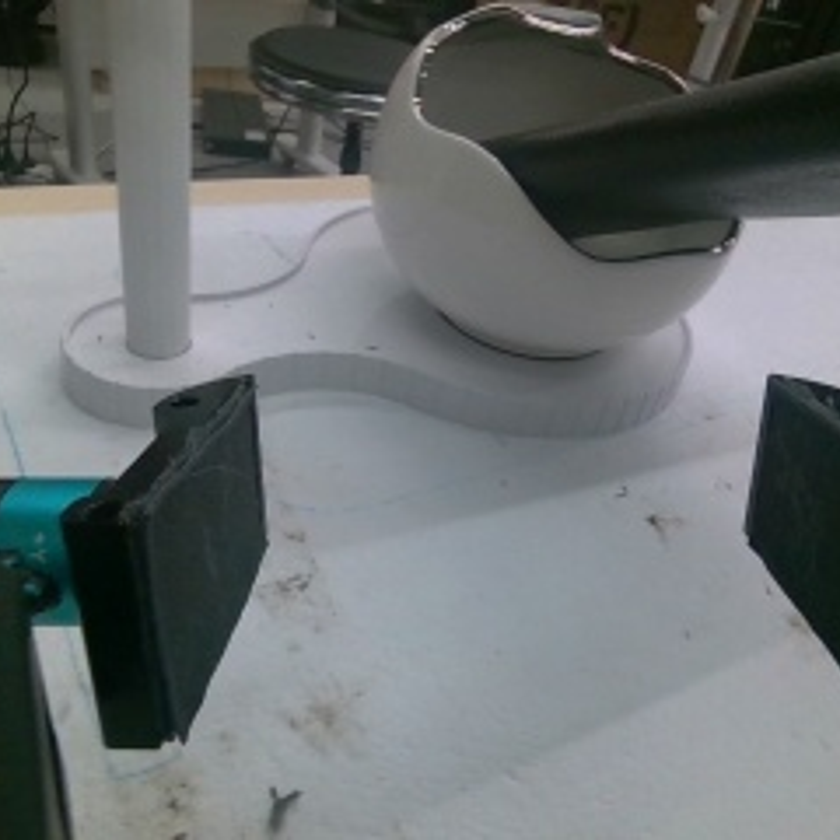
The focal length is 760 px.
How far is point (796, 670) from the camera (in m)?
0.210
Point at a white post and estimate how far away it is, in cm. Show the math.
Location: (138, 54)
Edges: (117, 180), (187, 180)
Apparent span = 187 - 117 = 70 px
Physical span ≈ 1.9 cm
Depth = focal length * physical span / apparent span = 760 * 1.9 / 70 = 20.6 cm
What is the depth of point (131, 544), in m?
0.070
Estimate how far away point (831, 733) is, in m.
0.196
